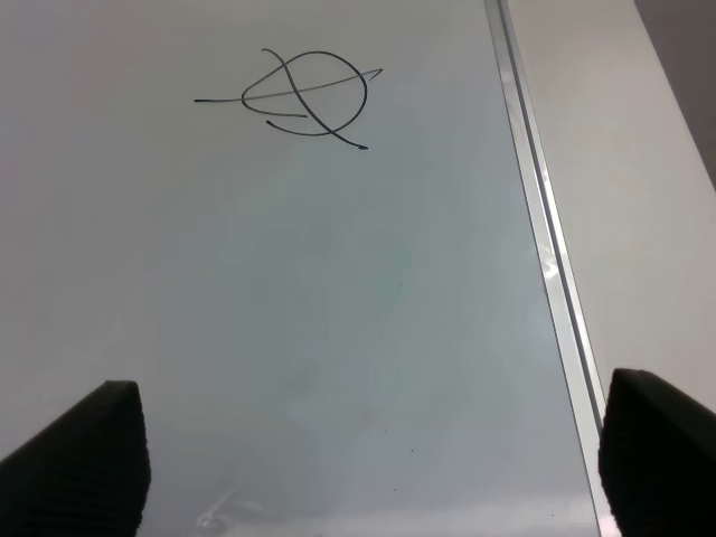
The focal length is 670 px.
### Estimate how far from the lens the spot at (562, 453) is.
Estimated at 35.5 cm.

### How far from the camera would you say the spot at (143, 54) is?
Its depth is about 56.9 cm.

### From the camera, how far is the spot at (383, 430)?
Roughly 36.9 cm from the viewpoint.

### Looking at this photo, what's the depth of the spot at (712, 234)?
Close to 42.8 cm.

### Estimate the camera's range to the spot at (271, 228).
45.6 cm, roughly.

